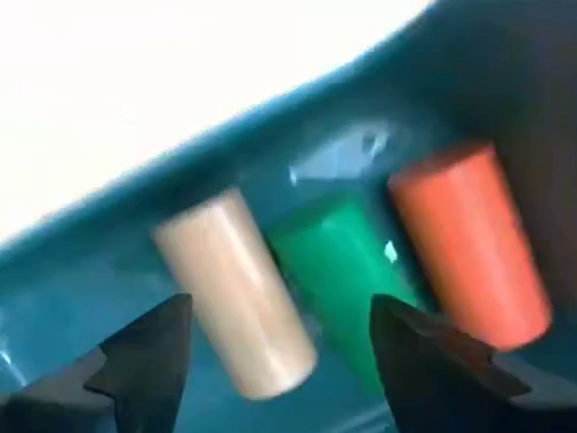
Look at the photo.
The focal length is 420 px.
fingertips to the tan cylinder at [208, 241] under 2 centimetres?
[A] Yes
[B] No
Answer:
[B] No
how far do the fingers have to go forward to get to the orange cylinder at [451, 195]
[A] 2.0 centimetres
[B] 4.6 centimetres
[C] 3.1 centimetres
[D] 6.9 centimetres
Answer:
[C] 3.1 centimetres
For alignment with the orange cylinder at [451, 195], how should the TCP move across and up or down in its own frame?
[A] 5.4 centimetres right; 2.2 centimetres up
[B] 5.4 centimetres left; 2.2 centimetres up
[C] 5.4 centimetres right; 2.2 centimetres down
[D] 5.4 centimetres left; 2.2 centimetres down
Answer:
[A] 5.4 centimetres right; 2.2 centimetres up
